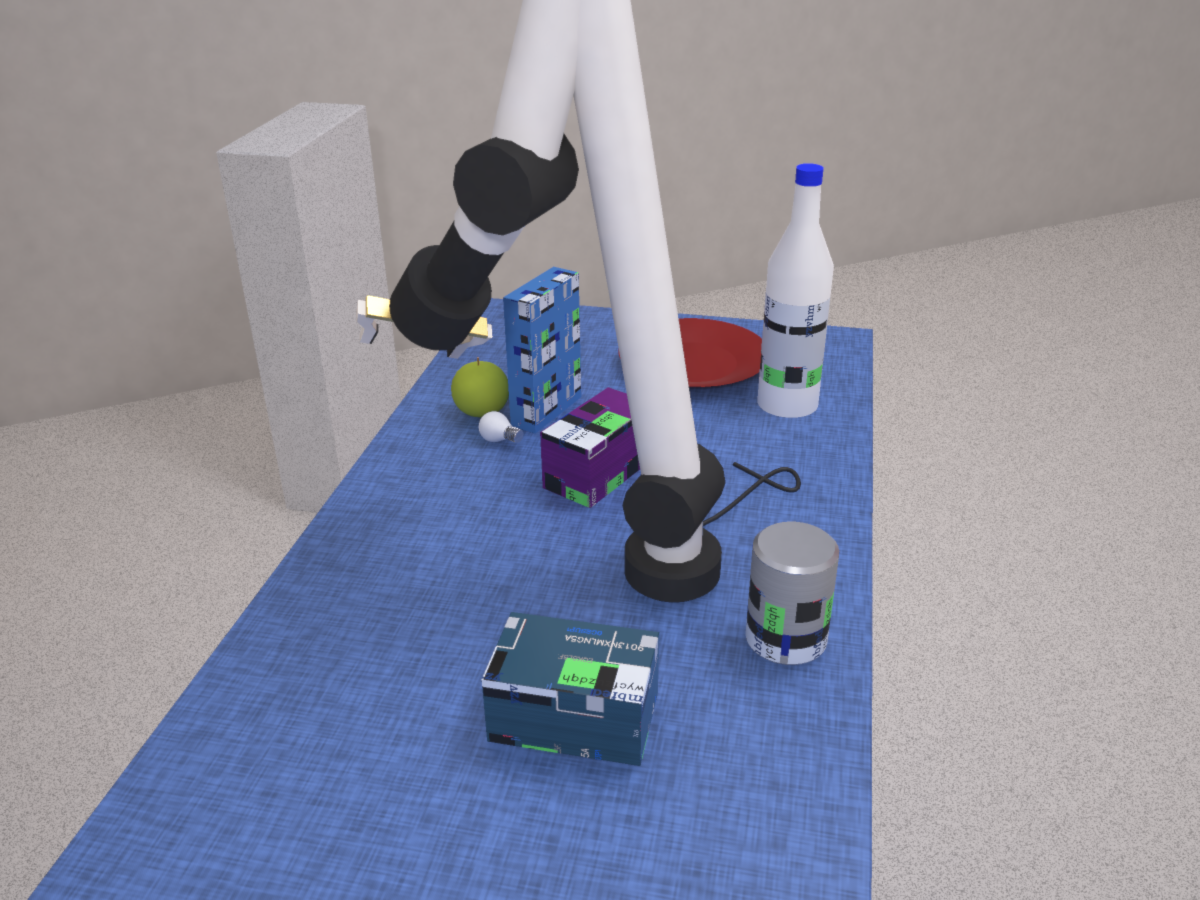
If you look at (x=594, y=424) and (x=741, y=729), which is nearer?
(x=741, y=729)

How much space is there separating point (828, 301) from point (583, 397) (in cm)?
32.8

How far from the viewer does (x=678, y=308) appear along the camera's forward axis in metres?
3.83

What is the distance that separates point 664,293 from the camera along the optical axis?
0.92m

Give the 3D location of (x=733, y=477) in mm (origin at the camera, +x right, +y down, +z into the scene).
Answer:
(151, 31, 1225)

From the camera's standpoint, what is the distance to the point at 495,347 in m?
1.51

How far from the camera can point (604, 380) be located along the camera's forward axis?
56.06 inches

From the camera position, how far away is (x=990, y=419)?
3158 millimetres

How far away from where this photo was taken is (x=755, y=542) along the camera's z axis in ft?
3.09

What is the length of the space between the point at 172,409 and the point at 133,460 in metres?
0.28

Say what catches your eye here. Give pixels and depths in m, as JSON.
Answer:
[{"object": "can", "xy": [791, 592], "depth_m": 0.919}, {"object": "bulb", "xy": [498, 428], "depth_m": 1.271}]

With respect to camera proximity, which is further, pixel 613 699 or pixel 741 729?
pixel 741 729

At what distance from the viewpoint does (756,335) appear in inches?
58.54

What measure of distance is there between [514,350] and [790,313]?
0.33 m

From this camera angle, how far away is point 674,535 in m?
1.00

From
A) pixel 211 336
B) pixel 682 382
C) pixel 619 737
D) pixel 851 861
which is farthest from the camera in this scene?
pixel 211 336

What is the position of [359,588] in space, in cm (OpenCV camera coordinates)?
(-23.6, 13.6, 106.4)

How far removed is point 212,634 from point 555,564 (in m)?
1.56
